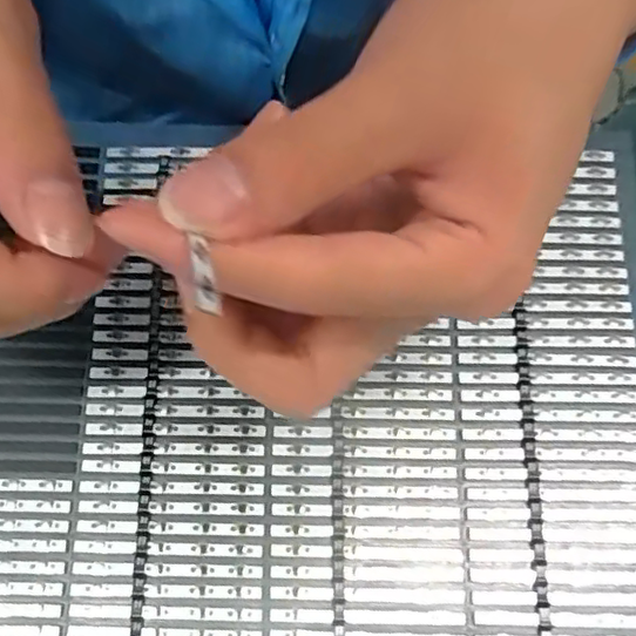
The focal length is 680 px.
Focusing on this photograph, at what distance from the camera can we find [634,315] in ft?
0.818

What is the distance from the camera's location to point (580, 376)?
0.782 ft

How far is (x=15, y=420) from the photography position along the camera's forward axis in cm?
22.0

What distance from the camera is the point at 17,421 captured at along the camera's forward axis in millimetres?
220

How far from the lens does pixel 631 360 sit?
0.242 m

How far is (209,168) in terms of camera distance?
14.0 centimetres

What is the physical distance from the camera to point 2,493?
20.7 cm

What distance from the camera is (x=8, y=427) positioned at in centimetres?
21.9

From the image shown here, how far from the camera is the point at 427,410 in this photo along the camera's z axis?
0.754 ft

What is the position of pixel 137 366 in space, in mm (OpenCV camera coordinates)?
(-63, 18, 228)

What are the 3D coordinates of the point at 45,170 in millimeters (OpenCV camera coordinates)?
(-62, -32, 154)
